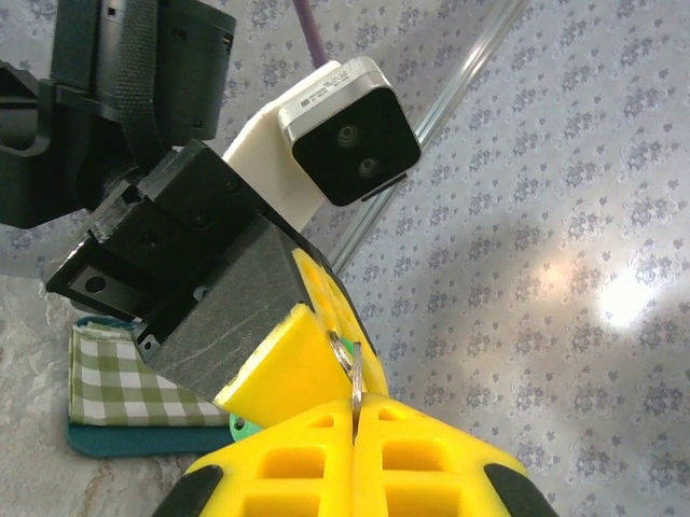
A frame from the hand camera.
How far does point x=381, y=330 lie from the point of view of this shot (cm)? Answer in JSON. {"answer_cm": 89.6}
How far from the camera would you say point x=254, y=179 is (cm)? Answer in JSON. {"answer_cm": 16.4}
Which of these is closer to the viewer: point x=147, y=156 or point x=35, y=405? Answer in JSON. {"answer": "point x=147, y=156"}
Less than 60 centimetres from the camera: is that where point x=86, y=492 is? Answer in JSON. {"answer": true}
please estimate depth for point x=674, y=45
In cm, please. Answer in JSON. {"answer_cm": 62.6}
i need the depth for point x=185, y=127
In cm, please. Answer in JSON. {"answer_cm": 19.1}
